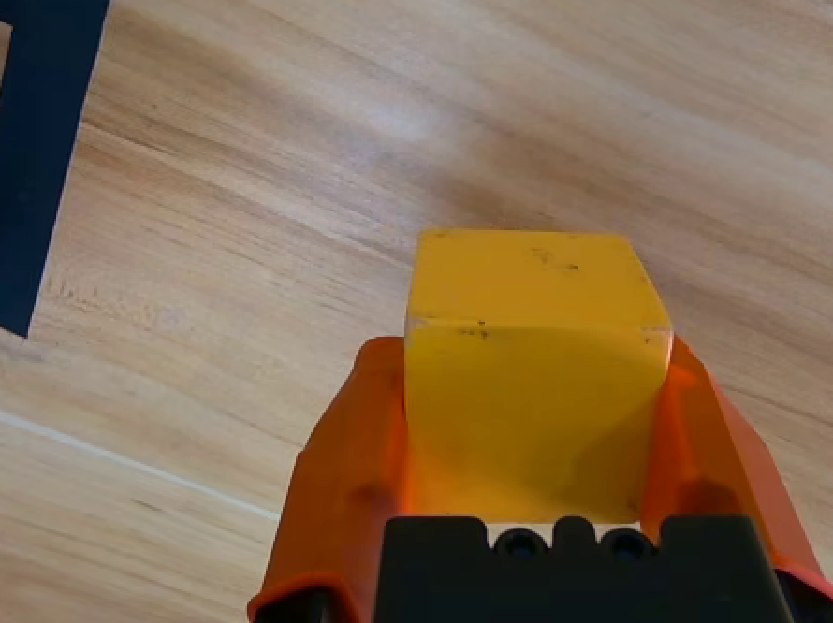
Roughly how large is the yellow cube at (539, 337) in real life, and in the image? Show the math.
True span ≈ 5.3 cm
Opposite edges: (539, 232), (539, 521)
Apparent span = 521 - 232 = 289 px
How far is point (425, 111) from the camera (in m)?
0.18
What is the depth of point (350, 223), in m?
0.19
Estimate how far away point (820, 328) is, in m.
0.20
